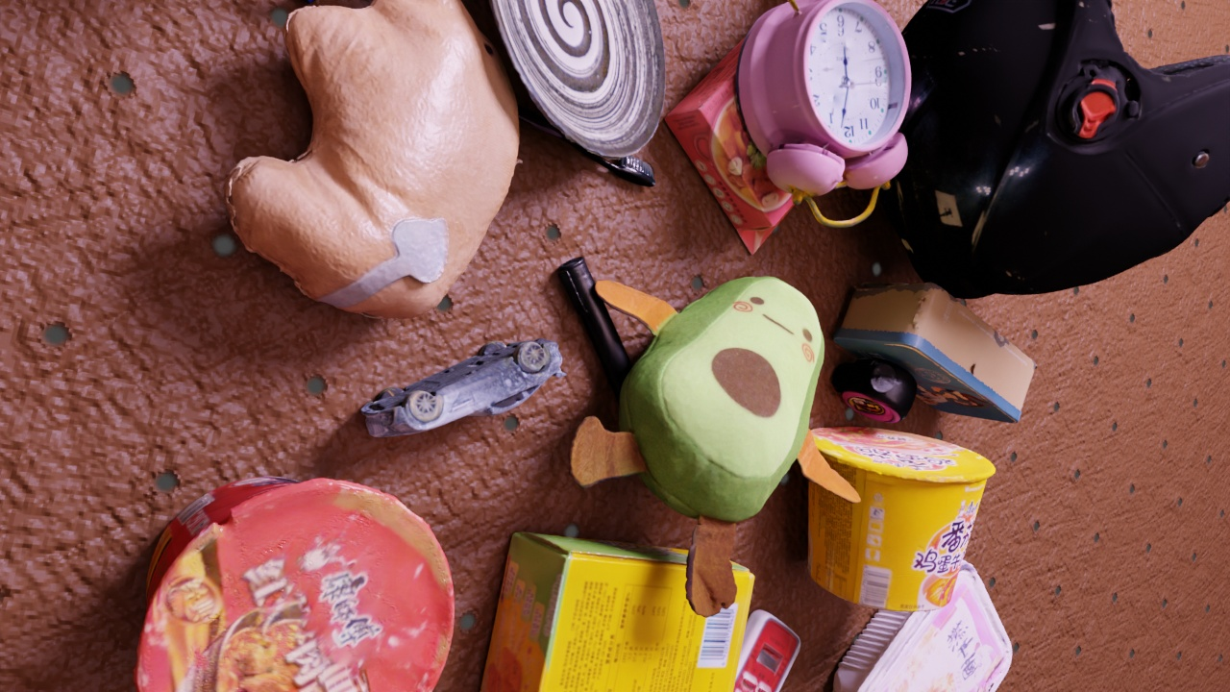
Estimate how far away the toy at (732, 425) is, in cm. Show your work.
Opposite edges: (719, 286), (717, 612)
True size ≈ 21.2 cm
Size in the image = sqrt((719 - 717)^2 + (612 - 286)^2) = 326 px
Focal length ≈ 880 px
Depth = focal length * true size / size in the image = 880 * 21.2 / 326 = 57.2 cm
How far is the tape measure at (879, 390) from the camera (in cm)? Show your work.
Opposite edges: (833, 388), (917, 388)
True size ≈ 6.8 cm
Size in the image = 917 - 833 = 84 px
Depth = focal length * true size / size in the image = 880 * 6.8 / 84 = 71.2 cm
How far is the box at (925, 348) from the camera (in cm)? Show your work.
Opposite edges: (853, 291), (1023, 405)
True size ≈ 16.9 cm
Size in the image = sqrt((1023 - 853)^2 + (405 - 291)^2) = 205 px
Depth = focal length * true size / size in the image = 880 * 16.9 / 205 = 72.5 cm
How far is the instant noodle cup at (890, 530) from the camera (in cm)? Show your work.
Opposite edges: (808, 490), (984, 490)
True size ≈ 13.6 cm
Size in the image = 984 - 808 = 176 px
Depth = focal length * true size / size in the image = 880 * 13.6 / 176 = 68.0 cm
